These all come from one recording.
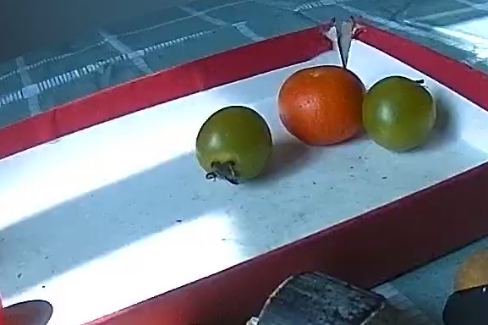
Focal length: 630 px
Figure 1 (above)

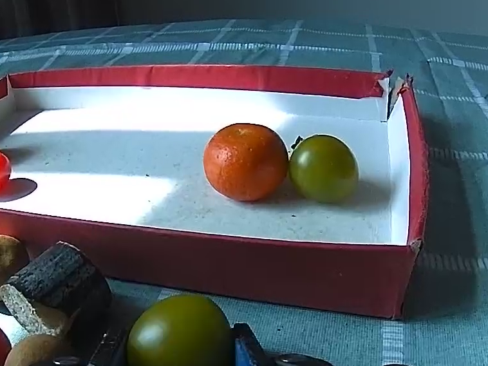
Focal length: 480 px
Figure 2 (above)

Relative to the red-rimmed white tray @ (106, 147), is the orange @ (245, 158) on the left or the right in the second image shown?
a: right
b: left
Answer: a
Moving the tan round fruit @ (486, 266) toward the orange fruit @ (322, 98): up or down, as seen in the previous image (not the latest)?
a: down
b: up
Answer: b
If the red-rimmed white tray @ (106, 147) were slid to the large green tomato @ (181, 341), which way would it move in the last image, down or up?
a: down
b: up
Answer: a
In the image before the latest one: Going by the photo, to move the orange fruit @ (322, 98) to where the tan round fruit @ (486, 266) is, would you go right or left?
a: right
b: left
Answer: a
